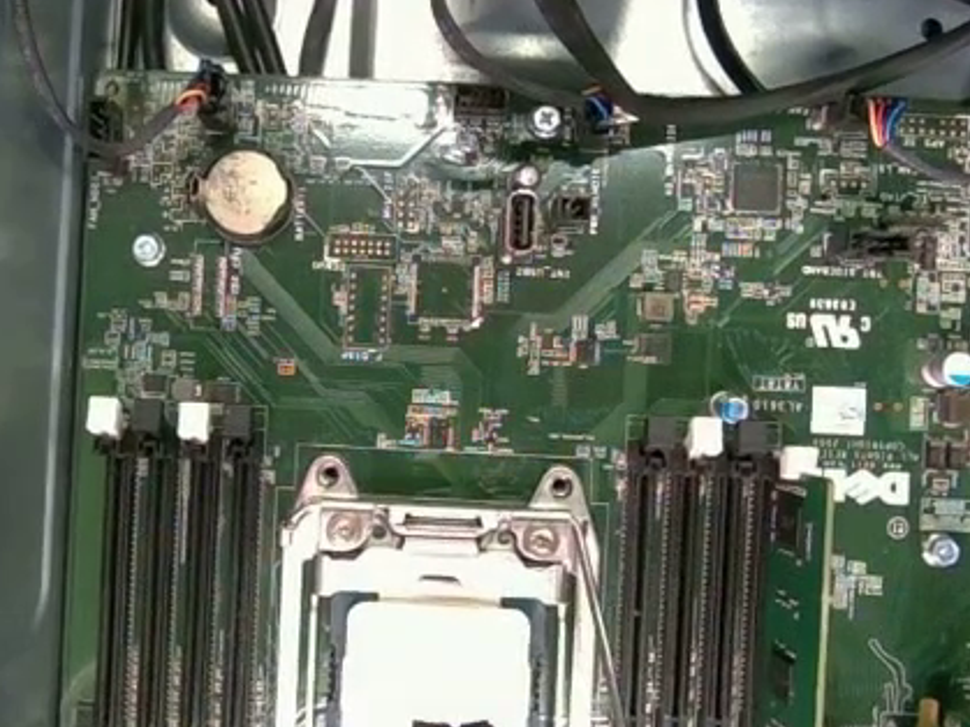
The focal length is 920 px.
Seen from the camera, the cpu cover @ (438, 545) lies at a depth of 8 inches.
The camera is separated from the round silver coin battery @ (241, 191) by 9 inches.
